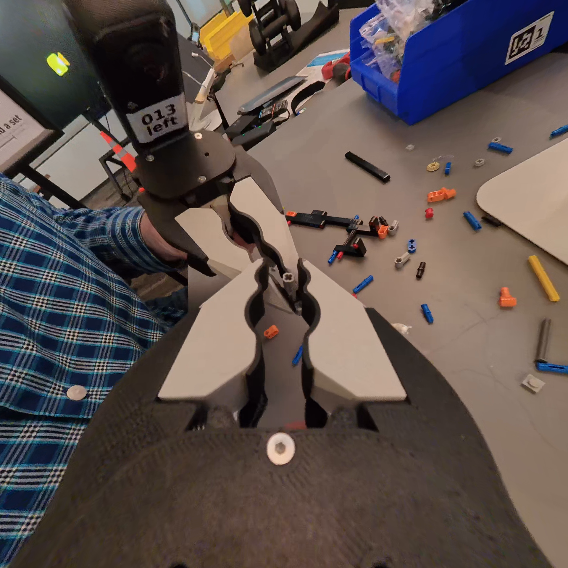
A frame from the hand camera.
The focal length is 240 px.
As seen in the photo, which lies farther from the camera: the point at (550, 242) or the point at (106, 266)?
point at (106, 266)

As seen in the photo, which lies farther from the camera: the table at (445, 338) or the blue bin at (461, 70)?
blue bin

As seen in the photo, which lies farther from the camera: the point at (31, 309) or the point at (358, 6)?
point at (358, 6)

As seen in the photo, which lies farther from the camera: the point at (230, 22) or the point at (342, 19)?
point at (230, 22)

Please tell me the depth of the point at (482, 351) as seen from the camera. Use mm.
174

How long would a straight line from the blue bin at (461, 70) to the table at (445, 338) be in mm?
335

